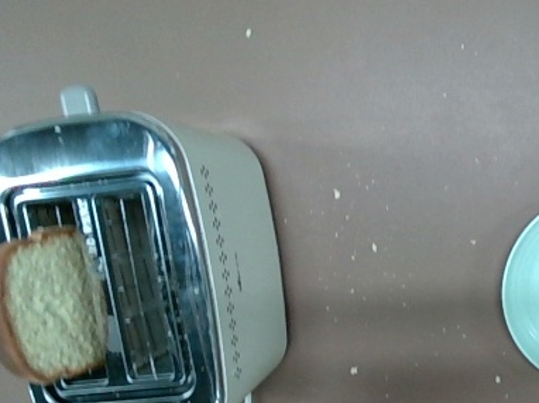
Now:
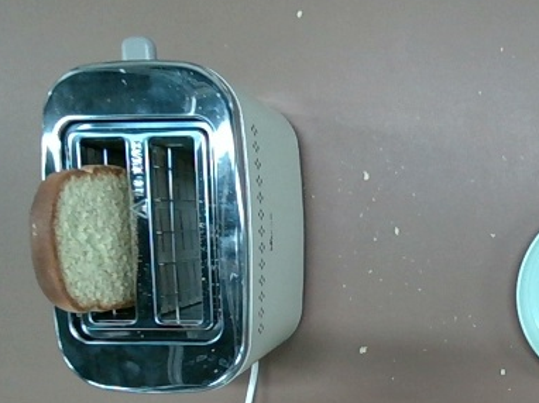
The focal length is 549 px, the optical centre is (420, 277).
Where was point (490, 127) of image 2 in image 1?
[459, 130]
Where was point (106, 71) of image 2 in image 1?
[42, 131]
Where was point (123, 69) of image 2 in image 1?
[59, 128]
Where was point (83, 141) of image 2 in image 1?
[31, 204]
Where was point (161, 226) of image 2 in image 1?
[123, 280]
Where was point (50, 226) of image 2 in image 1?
[0, 303]
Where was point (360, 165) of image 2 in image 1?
[329, 183]
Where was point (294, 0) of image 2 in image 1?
[241, 19]
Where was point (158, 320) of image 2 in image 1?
[131, 378]
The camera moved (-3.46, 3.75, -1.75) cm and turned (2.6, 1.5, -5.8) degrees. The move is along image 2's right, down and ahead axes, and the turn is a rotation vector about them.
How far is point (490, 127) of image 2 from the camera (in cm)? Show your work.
In image 1: (459, 130)
Lens distortion: small
Without the rotation = (459, 130) rotated by (-2.6, -1.5, 5.8) degrees = (457, 160)
Disparity in x = 457 - 490 = -33 px
Pixels from centre = 457 - 420 = 37 px
Depth = (focal length · move right - pixels from centre · move ahead) / disparity = (549 · (-3.46) - 37 · (-1.75)) / (-33) = (-1899.54 - (-64.75)) / (-33) = -1834.79 / (-33) = 55.6 cm
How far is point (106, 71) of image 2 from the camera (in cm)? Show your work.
In image 1: (42, 131)
Lens distortion: small
Without the rotation = (42, 131) rotated by (-2.6, -1.5, 5.8) degrees = (41, 117)
Disparity in x = 41 - 106 = -65 px
Pixels from centre = 41 - 420 = -379 px
Depth = (focal length · move right - pixels from centre · move ahead) / disparity = (549 · (-3.46) - (-379) · (-1.75)) / (-65) = (-1899.54 - 663.25) / (-65) = -2562.79 / (-65) = 39.4 cm
